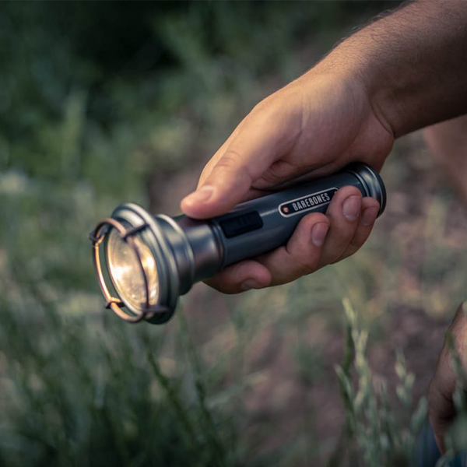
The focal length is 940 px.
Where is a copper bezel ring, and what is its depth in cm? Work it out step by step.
Position in the image: (101, 279)
Edges: (105, 218), (137, 322)
Apparent size = √((137 − 105)² + (322 − 218)²) = 109 px
Actual size ≈ 5.9 cm
Depth = focal length × actual size ÷ apparent size = 940 × 5.9 ÷ 109 = 50.9 cm
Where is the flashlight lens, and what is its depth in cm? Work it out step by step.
Position in the image: (131, 271)
Edges: (113, 229), (149, 304)
Apparent size = √((149 − 113)² + (304 − 229)²) = 83 px
Actual size ≈ 4.7 cm
Depth = focal length × actual size ÷ apparent size = 940 × 4.7 ÷ 83 = 53.2 cm
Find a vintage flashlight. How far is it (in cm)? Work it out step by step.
Position in the image: (204, 243)
Edges: (99, 280), (379, 177)
Apparent size = √((379 − 99)² + (280 − 177)²) = 298 px
Actual size ≈ 16.6 cm
Depth = focal length × actual size ÷ apparent size = 940 × 16.6 ÷ 298 = 52.4 cm
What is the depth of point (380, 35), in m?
0.64
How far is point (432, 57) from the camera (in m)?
0.64
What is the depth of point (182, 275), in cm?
50.5
